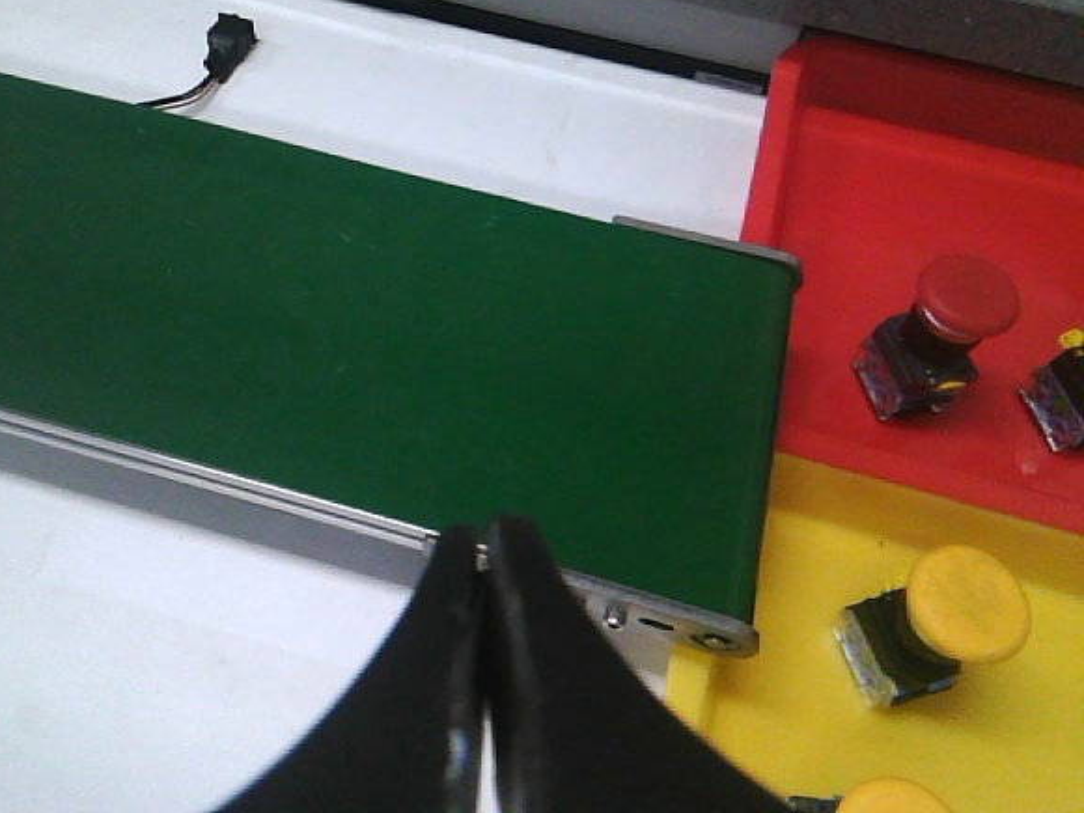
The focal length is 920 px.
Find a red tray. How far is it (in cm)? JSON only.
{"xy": [842, 198], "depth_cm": 47.5}
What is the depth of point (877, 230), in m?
0.465
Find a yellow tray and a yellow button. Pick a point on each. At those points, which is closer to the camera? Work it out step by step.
Yellow tray: at (786, 683), depth ~ 34.9 cm
Yellow button: at (945, 618), depth ~ 28.8 cm
Comparison: 28.8 < 34.9
Closer: yellow button
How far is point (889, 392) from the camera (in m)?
0.393
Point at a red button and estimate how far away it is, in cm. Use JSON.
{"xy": [948, 325], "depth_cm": 35.0}
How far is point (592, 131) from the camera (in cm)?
49.8
